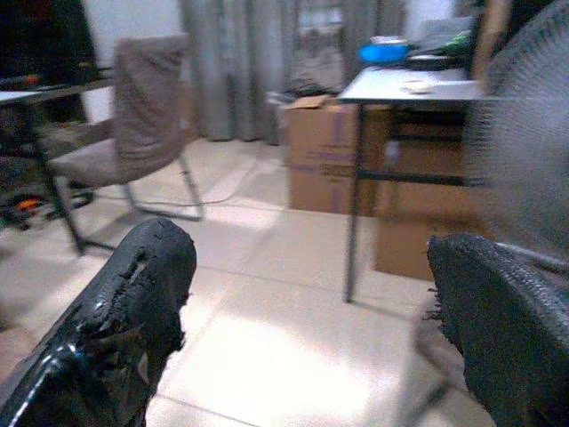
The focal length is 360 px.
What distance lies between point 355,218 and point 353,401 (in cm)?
48.8

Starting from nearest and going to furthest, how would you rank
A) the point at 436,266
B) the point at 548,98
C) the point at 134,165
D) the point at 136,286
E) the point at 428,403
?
the point at 136,286, the point at 436,266, the point at 548,98, the point at 428,403, the point at 134,165

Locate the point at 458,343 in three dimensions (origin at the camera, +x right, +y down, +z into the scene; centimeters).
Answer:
(4.5, 3.4, 9.3)

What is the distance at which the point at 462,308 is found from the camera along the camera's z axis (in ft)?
0.29

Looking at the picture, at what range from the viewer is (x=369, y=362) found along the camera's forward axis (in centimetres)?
100.5

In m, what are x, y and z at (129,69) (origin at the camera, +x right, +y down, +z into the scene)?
(-0.494, -0.447, 1.153)

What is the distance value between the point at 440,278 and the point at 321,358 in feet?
3.31

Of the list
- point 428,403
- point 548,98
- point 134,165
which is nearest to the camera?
point 548,98

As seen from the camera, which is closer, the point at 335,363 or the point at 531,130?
the point at 531,130

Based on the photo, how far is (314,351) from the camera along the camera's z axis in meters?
1.05

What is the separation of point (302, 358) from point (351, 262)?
323 millimetres

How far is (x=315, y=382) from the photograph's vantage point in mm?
965

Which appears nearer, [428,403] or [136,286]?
[136,286]

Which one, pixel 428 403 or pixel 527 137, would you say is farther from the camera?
pixel 428 403

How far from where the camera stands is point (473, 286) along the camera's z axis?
8.1 centimetres

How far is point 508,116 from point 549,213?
0.16m

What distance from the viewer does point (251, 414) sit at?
2.954 feet

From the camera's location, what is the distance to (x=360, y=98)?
0.90 metres

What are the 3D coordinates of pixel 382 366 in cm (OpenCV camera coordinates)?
(27.0, 43.0, 99.2)

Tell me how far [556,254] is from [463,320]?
0.61 m

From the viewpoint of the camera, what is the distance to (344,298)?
48.49 inches

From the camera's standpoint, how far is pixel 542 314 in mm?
62

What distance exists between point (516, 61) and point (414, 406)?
79.0cm
